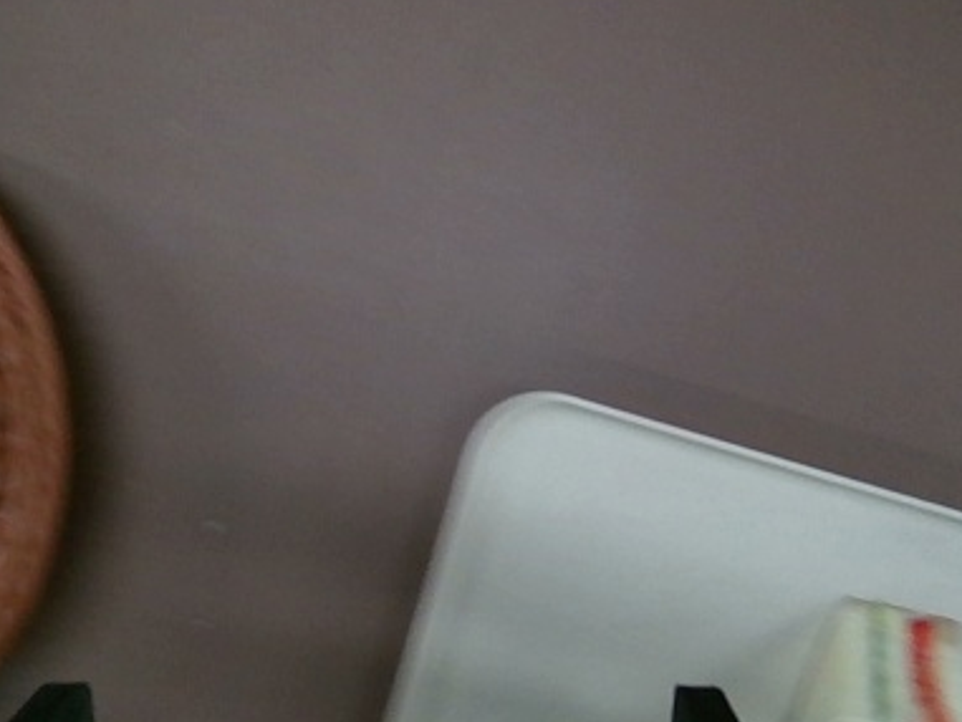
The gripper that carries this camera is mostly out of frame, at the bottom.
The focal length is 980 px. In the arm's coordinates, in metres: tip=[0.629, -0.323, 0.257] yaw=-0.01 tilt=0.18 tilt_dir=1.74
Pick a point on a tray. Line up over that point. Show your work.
Tray: pixel (609, 624)
Spot straight below the gripper: (451, 512)
Offset right in the picture ≈ 0.065 m
Offset up in the picture ≈ -0.048 m
Picture right, in the arm's axes = (cos(yaw), sin(yaw)) = (cos(-0.01), sin(-0.01)) = (1.000, -0.010)
Picture up, in the arm's axes = (-sin(yaw), cos(yaw)) = (0.010, 1.000)
Move = offset right * picture right + offset up * picture up = 0.065 * (1.000, -0.010) + (-0.048) * (0.010, 1.000) = (0.065, -0.049) m
Target = tip + move = (0.629, -0.323) + (0.065, -0.049) = (0.694, -0.372) m
Distance to move = sqrt(0.065^2 + (-0.049)^2) = 0.081 m
Lined up already (within 0.02 m)? 0.081 >= 0.02, so no
